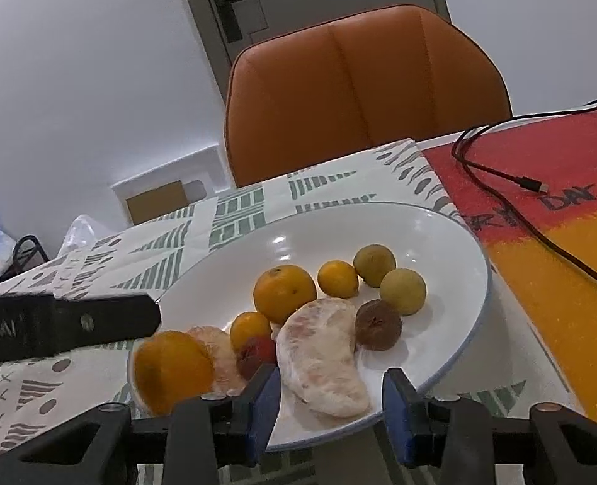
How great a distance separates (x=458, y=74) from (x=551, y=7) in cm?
44.6

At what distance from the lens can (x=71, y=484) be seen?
2.26 inches

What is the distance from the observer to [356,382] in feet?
0.651

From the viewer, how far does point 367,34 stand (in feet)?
2.505

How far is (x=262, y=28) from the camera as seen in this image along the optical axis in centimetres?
155.5

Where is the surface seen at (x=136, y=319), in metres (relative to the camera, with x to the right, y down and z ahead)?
(-0.054, 0.025, 0.148)

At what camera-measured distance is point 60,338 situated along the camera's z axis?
120mm

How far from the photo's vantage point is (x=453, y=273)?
0.797ft

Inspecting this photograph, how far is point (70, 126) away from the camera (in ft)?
5.471

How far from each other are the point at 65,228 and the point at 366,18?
1580 mm

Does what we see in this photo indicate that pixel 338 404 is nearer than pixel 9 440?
Yes

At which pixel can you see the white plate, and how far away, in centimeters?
(447, 257), 25.4 centimeters

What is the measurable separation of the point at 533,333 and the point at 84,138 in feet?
6.003

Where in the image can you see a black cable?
(576, 262)

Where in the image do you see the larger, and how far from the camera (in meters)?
(324,362), 0.211 meters

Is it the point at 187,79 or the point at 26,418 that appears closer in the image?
the point at 26,418

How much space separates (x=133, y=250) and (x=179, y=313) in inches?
9.13

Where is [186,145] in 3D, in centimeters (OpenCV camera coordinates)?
(-42.7, -36.9, 173.3)

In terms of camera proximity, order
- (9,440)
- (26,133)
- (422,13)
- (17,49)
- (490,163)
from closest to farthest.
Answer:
(9,440) → (490,163) → (422,13) → (17,49) → (26,133)

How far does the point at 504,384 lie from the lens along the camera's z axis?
0.635ft
